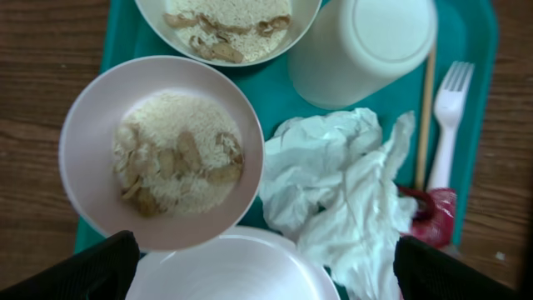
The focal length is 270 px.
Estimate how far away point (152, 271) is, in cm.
19.4
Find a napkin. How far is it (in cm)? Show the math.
Location: (336, 207)
Opposite edges: (337, 112), (337, 282)
Span in the image = 282 − 112 = 170 px
Physical span ≈ 13.0 cm
Distance from the camera = focal length × physical span ÷ span in the image = 270 × 13.0 ÷ 170 = 20.6 cm
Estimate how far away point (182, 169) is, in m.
0.20
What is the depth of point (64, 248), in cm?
20.3
